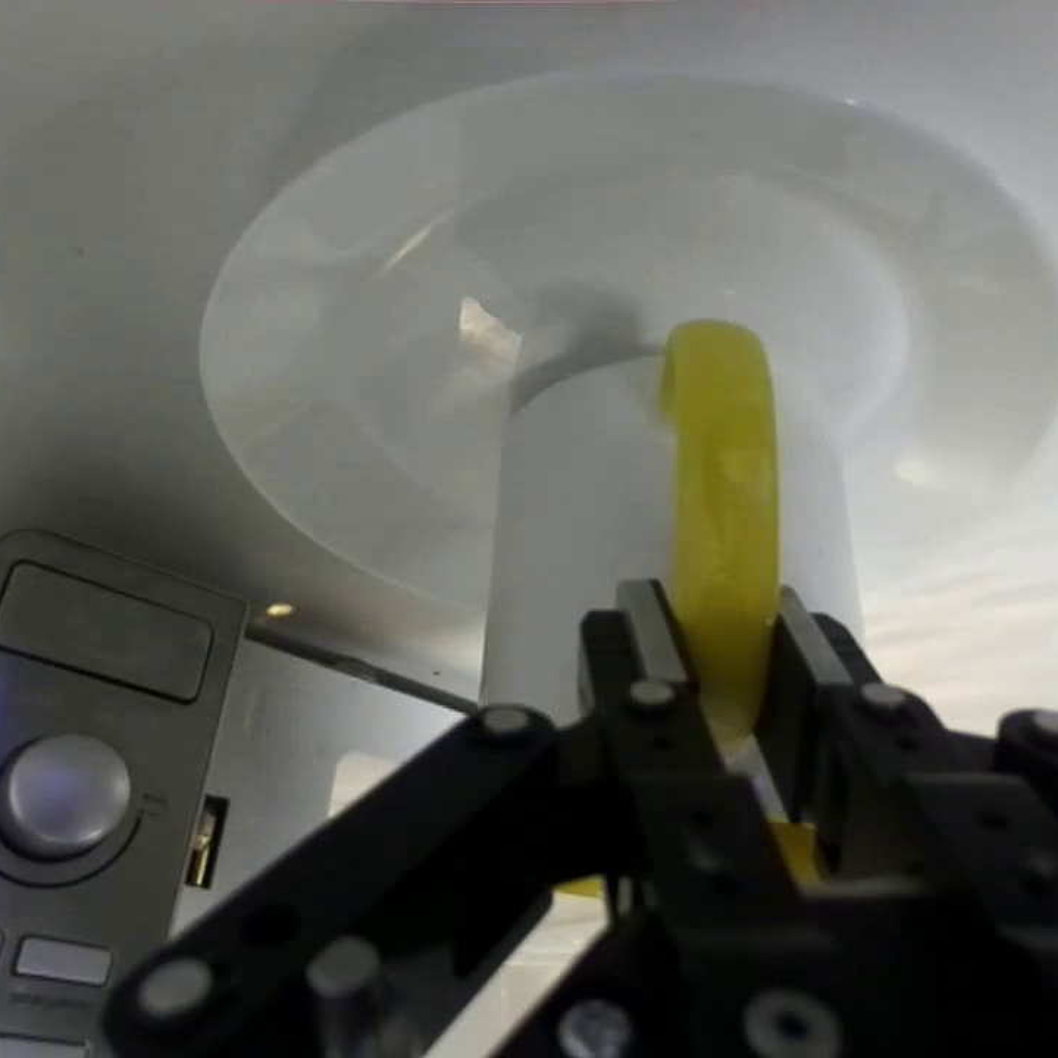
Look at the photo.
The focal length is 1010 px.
[request] Before I do anything, I need to know how wide the yellow handle is.
[reply] 0.6 inches.
[request] Longest side of the yellow handle — how long?
[reply] 2.9 inches.
[request] the white plate or the yellow handle nearer to camera
[reply] The yellow handle.
[request] The yellow handle seen at x=723, y=470 to the white plate seen at x=304, y=369, how far?
[reply] 4.2 inches.
